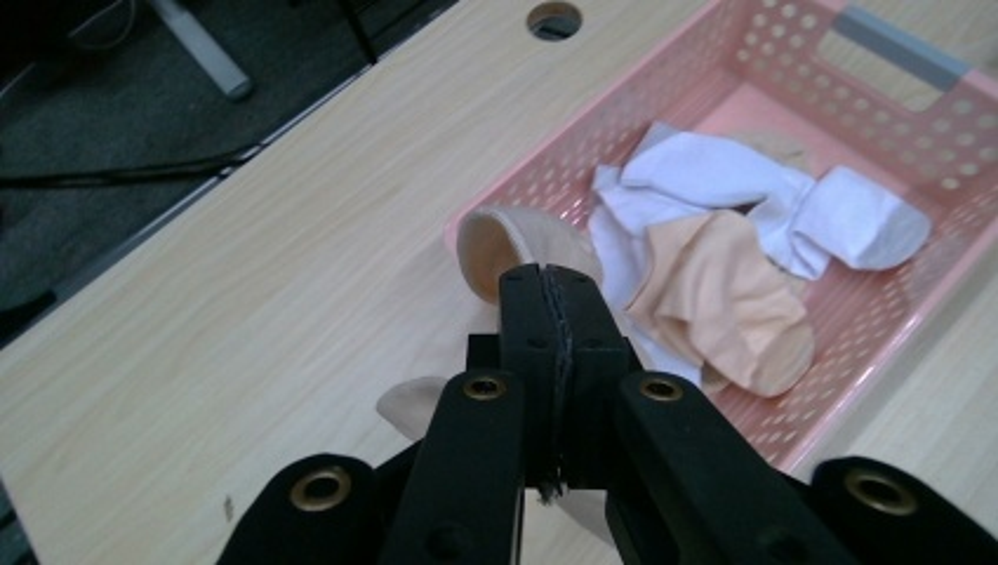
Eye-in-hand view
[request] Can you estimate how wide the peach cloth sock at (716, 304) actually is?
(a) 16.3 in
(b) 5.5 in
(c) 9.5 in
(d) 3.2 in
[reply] d
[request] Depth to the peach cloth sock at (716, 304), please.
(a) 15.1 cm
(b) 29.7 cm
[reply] b
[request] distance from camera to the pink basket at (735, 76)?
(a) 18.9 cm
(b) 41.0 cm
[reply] b
